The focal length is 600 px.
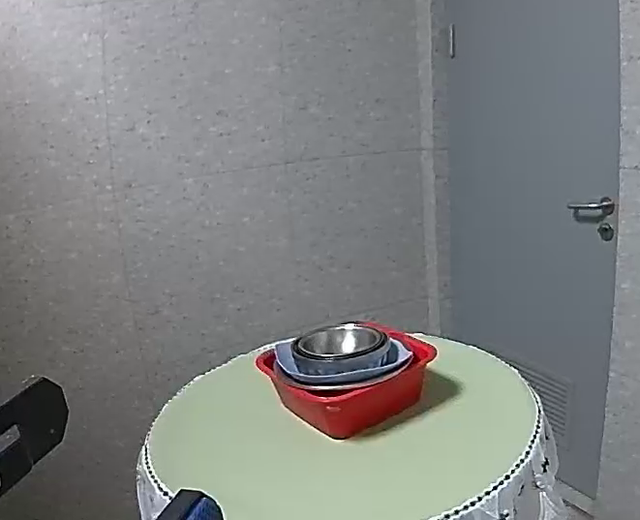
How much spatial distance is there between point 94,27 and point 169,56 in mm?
264

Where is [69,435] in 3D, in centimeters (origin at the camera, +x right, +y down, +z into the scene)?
(-86.6, 54.4, 182.2)

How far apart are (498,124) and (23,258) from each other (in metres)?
1.556

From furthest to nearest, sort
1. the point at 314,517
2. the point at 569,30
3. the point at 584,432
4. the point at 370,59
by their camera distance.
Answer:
the point at 370,59, the point at 584,432, the point at 569,30, the point at 314,517

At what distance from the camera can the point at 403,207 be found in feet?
7.267

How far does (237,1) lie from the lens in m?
1.790

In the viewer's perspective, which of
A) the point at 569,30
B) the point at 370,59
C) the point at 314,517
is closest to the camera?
the point at 314,517

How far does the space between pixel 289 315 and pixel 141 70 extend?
3.181ft

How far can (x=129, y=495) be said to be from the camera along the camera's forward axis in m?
1.949

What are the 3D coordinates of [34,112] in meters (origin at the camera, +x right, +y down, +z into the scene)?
(-0.871, -0.440, 1.607)

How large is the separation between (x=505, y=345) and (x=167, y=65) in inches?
58.60

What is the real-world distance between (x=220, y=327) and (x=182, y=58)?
0.879 m

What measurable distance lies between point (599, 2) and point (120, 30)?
53.99 inches

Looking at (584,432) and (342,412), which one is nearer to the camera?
(342,412)

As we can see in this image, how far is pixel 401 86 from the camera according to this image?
210.1cm

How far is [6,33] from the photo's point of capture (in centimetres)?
150.9

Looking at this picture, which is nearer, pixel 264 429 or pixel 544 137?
pixel 264 429

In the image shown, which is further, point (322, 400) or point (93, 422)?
point (93, 422)

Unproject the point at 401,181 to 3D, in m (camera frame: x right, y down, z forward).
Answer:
(0.293, -0.290, 2.187)

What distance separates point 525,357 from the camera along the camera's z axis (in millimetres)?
1954

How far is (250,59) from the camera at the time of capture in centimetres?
185.7

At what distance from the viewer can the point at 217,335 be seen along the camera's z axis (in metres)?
2.000

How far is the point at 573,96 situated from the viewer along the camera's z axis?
5.081ft
